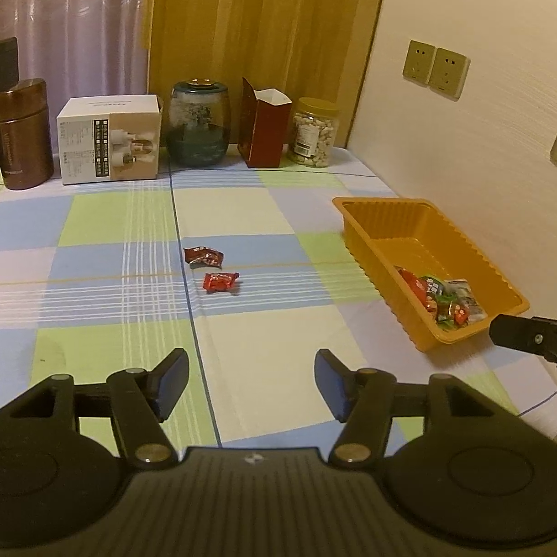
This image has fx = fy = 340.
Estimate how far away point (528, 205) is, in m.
0.382
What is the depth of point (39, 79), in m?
0.464
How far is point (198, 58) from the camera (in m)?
0.600
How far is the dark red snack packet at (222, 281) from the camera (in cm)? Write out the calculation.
Actual size: about 3.7 cm
Edges: (203, 282), (234, 281)
Size in pixels = sqrt((234 - 203)^2 + (282 - 281)^2) = 31 px
Depth = focal length * actual size / size in pixels = 340 * 3.7 / 31 = 40.6 cm
